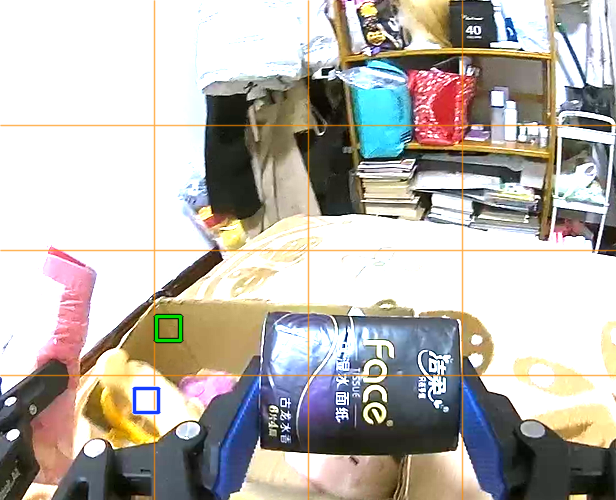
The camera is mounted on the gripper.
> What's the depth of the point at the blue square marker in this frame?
20.9cm
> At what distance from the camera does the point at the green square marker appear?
32.3cm
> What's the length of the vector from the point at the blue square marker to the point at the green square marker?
12.0cm
